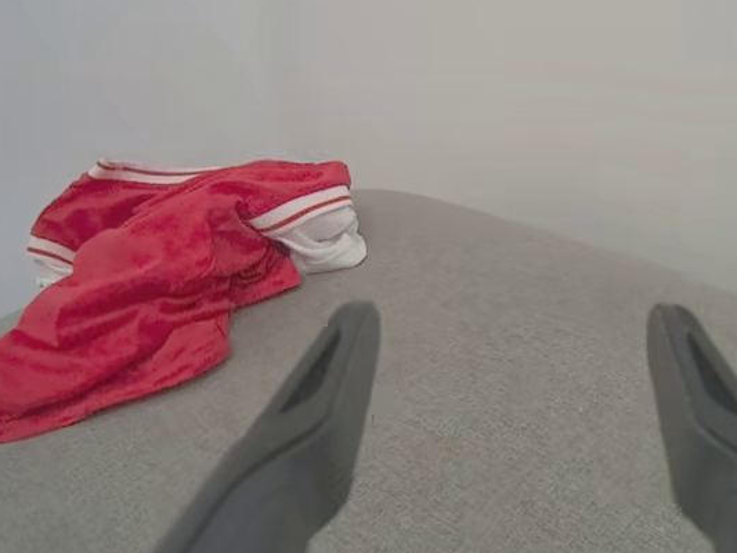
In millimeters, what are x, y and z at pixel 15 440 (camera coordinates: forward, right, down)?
(421, -186, 86)

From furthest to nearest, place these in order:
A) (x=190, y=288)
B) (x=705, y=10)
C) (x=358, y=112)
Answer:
(x=358, y=112) → (x=705, y=10) → (x=190, y=288)

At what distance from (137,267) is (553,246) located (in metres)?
0.289

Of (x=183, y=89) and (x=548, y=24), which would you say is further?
(x=183, y=89)

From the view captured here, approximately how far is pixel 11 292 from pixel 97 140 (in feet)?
0.705

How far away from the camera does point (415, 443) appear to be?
13.55 inches

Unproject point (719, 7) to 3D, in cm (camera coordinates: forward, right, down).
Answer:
(51.1, 28.8, -22.1)

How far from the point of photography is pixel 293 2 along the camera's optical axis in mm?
902

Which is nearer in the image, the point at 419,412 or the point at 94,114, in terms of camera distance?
the point at 419,412

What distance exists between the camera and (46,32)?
86.3 cm

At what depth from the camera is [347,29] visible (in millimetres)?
850

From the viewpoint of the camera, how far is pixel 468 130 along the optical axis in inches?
30.45

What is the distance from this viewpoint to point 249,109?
1037 millimetres

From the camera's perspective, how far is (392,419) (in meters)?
0.362

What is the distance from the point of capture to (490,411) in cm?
35.3

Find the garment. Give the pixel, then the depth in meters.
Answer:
(161, 288), 0.440 meters

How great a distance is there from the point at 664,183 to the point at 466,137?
24.5 cm

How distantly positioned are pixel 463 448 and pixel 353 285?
185 mm
